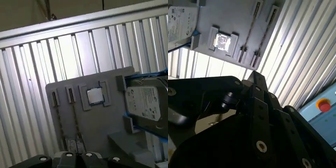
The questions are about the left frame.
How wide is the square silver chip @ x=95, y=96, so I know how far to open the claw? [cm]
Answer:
About 3.3 centimeters
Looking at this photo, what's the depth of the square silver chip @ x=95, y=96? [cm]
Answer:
About 35.3 centimeters
